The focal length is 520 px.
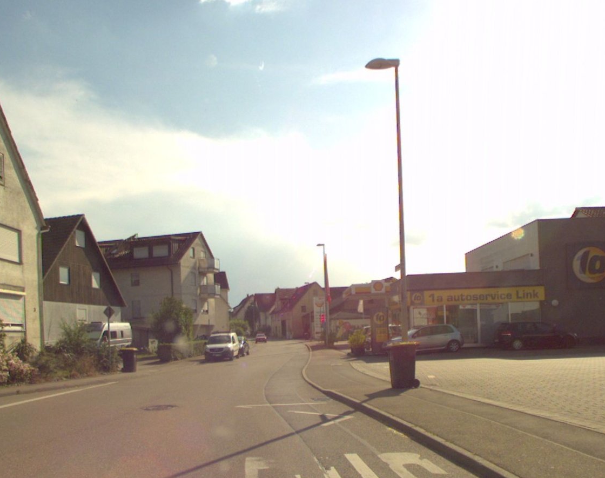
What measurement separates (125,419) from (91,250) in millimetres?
31179

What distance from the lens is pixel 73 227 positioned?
35.8m

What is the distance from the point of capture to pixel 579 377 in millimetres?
11852

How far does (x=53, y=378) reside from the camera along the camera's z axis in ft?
57.0

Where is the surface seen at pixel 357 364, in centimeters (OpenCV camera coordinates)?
(222, 515, 2134)

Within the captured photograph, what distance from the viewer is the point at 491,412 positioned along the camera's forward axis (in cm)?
807

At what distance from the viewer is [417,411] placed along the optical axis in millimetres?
8500

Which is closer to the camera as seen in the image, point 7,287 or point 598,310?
point 7,287

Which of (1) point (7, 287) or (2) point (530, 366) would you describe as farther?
(1) point (7, 287)

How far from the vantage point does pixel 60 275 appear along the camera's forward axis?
35.2 meters

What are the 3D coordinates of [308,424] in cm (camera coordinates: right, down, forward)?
(9, 300, 827)

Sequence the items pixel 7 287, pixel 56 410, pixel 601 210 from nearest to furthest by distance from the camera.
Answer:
pixel 56 410 → pixel 7 287 → pixel 601 210

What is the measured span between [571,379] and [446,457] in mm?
7090

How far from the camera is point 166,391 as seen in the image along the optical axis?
13.8 meters

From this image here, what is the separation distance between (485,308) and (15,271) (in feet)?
76.5

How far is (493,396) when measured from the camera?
1018 centimetres

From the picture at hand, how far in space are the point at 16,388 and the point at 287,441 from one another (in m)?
11.8

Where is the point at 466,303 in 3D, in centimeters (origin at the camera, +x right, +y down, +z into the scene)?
(923, 376, 3037)

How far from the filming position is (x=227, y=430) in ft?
25.6

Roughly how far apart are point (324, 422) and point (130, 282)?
47187 mm

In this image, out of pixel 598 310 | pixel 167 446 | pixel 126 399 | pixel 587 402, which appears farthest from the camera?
pixel 598 310

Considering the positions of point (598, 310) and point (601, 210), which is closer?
point (598, 310)

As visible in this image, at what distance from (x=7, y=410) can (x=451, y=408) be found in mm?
9182
